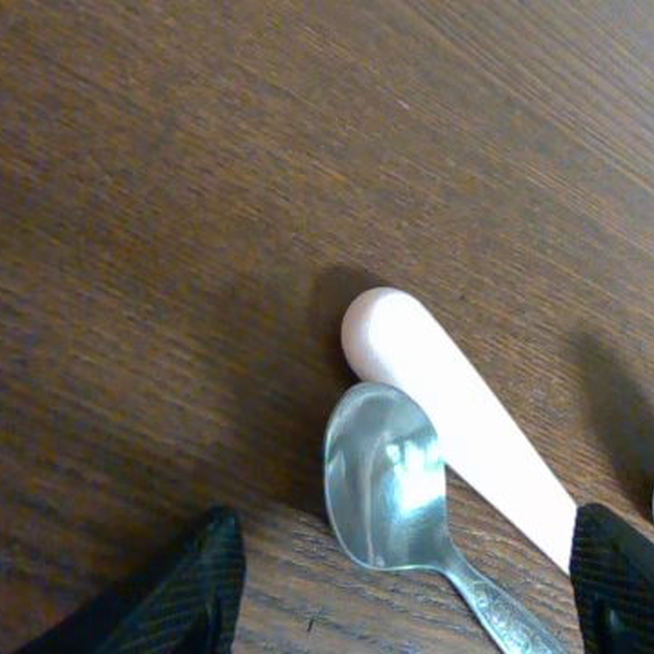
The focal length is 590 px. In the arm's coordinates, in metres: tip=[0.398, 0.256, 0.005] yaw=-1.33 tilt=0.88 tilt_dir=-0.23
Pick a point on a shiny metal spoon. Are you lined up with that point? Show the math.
Shiny metal spoon: pixel (382, 445)
Spot straight below the gripper: (386, 535)
Offset right in the picture ~ -0.005 m
Offset up in the picture ~ 0.015 m
Picture right, in the arm's axes = (cos(yaw), sin(yaw)) = (cos(-1.33), sin(-1.33)) = (0.238, -0.971)
Picture up, in the arm's axes = (-sin(yaw), cos(yaw)) = (0.971, 0.238)
Move = offset right * picture right + offset up * picture up = -0.005 * (0.238, -0.971) + 0.015 * (0.971, 0.238) = (0.013, 0.008) m
New position = tip + move = (0.398, 0.256) + (0.013, 0.008) = (0.411, 0.264) m
Distance to move = sqrt(0.013**2 + 0.008**2) = 0.015 m
Lined up (within 0.02 m)? 0.015 < 0.02, so yes
